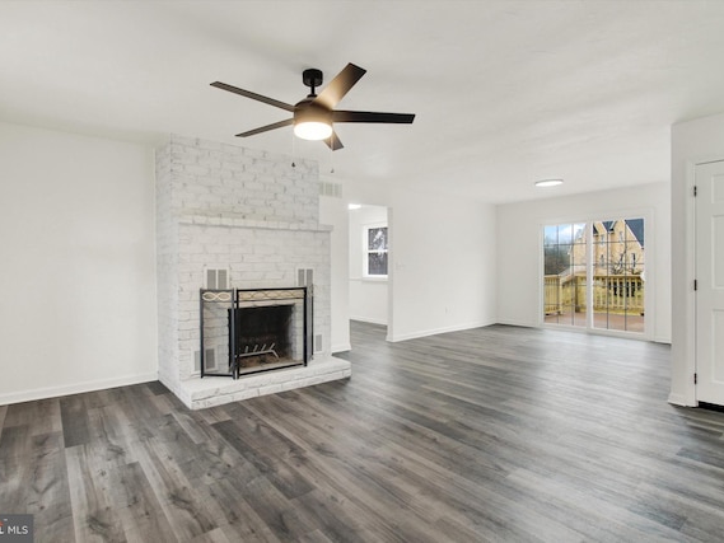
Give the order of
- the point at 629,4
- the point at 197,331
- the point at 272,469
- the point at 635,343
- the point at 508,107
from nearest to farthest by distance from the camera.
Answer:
the point at 629,4, the point at 272,469, the point at 508,107, the point at 197,331, the point at 635,343

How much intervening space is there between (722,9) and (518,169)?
3411 millimetres

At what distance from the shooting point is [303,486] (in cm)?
232

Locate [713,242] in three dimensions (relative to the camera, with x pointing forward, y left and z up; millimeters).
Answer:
(3568, -3114, 259)

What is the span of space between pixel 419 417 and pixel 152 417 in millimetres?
2293

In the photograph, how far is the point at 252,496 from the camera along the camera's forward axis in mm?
2217

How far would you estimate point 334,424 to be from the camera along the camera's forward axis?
127 inches

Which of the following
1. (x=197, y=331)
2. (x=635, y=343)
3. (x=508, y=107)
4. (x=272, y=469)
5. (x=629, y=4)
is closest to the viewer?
(x=629, y=4)

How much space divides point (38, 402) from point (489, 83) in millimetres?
4867

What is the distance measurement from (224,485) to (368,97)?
9.49ft

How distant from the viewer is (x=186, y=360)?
12.8 feet

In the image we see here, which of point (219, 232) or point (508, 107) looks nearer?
point (508, 107)

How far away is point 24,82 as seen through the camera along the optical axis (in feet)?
9.17

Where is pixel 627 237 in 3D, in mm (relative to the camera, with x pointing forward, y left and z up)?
(6951, -4617, 596)

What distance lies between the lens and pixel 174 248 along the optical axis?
390 cm

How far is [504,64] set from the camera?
8.60 ft

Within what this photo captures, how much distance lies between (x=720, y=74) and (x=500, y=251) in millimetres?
6007

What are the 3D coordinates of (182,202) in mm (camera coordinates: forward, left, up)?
(3982, 1843, 704)

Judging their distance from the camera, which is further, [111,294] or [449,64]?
[111,294]

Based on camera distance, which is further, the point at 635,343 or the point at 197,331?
the point at 635,343

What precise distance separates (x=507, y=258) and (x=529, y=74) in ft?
20.5

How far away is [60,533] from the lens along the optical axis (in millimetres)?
1888

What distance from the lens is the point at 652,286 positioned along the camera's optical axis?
6.63m
